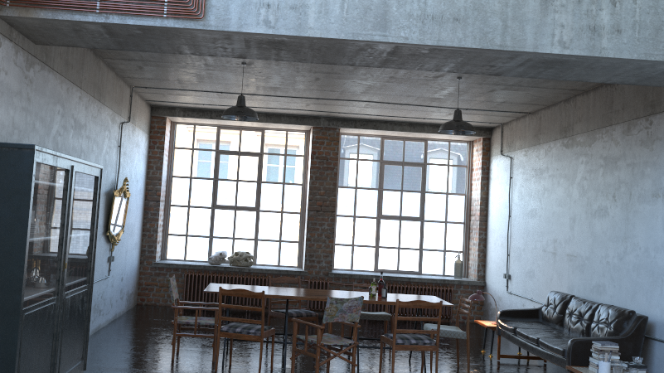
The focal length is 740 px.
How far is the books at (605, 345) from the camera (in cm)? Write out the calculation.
Edges: (592, 345), (619, 345)
Real size ≈ 28.1 cm
Size in the image = 619 − 592 = 27 px
Depth = focal length × real size ÷ size in the image = 740 × 28.1 ÷ 27 = 770.1 cm
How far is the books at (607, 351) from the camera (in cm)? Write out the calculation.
Edges: (591, 350), (619, 349)
Real size ≈ 28.8 cm
Size in the image = √((619 − 591)² + (350 − 349)²) = 28 px
Depth = focal length × real size ÷ size in the image = 740 × 28.8 ÷ 28 = 761.1 cm
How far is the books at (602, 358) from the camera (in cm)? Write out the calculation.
Edges: (589, 357), (619, 358)
Real size ≈ 31.5 cm
Size in the image = √((619 − 589)² + (358 − 357)²) = 30 px
Depth = focal length × real size ÷ size in the image = 740 × 31.5 ÷ 30 = 777.0 cm
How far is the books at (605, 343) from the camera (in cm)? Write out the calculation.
Edges: (592, 343), (618, 343)
Real size ≈ 27.4 cm
Size in the image = 618 − 592 = 26 px
Depth = focal length × real size ÷ size in the image = 740 × 27.4 ÷ 26 = 779.8 cm
